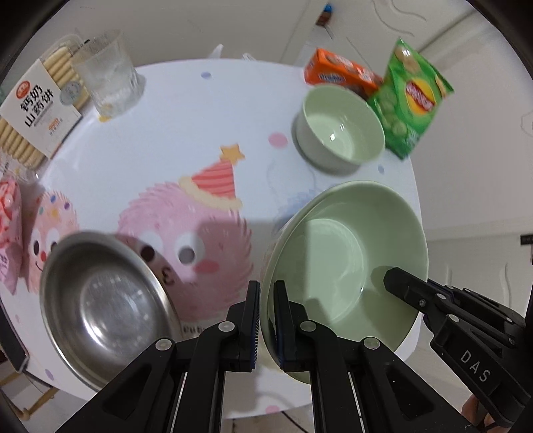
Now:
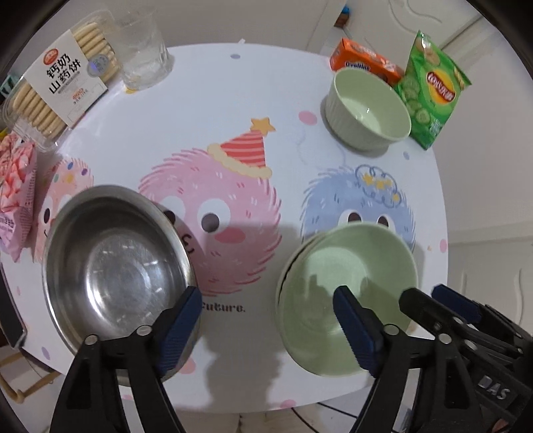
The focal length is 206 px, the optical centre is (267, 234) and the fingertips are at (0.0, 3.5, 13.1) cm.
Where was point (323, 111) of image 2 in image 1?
[293, 132]
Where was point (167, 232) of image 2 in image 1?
[145, 272]
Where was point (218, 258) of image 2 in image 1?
[196, 288]
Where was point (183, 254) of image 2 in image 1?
[160, 291]
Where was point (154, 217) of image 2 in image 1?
[132, 261]
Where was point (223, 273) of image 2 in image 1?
[202, 301]
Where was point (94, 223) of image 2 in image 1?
[82, 261]
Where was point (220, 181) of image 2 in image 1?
[193, 215]
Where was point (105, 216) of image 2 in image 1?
[91, 255]
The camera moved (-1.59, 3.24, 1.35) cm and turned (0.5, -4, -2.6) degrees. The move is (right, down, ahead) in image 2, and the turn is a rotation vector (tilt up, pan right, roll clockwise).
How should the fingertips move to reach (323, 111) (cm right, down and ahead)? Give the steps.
Same point in image 1: (293, 132)
Lens distortion: too large to triangulate
Depth by eye ≈ 23.4 cm
Right of the camera ≈ 7.4 cm
Down from the camera ≈ -16.5 cm
From the fingertips = (right, down, depth) − fingertips = (7.4, -16.5, 23.4) − (0.0, 3.5, 13.1) = (7.4, -20.0, 10.3) cm
Would closing now pinch that exact spot? no
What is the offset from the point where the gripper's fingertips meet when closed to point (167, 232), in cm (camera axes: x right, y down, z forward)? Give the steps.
Same point in image 1: (145, 272)
Lens distortion: too large to triangulate
Depth by eye ≈ 13.8 cm
Right of the camera ≈ -7.3 cm
Down from the camera ≈ -0.1 cm
From the fingertips = (right, down, depth) − fingertips = (-7.3, -0.1, 13.8) − (0.0, 3.5, 13.1) = (-7.3, -3.6, 0.7) cm
Would closing now pinch that exact spot? no
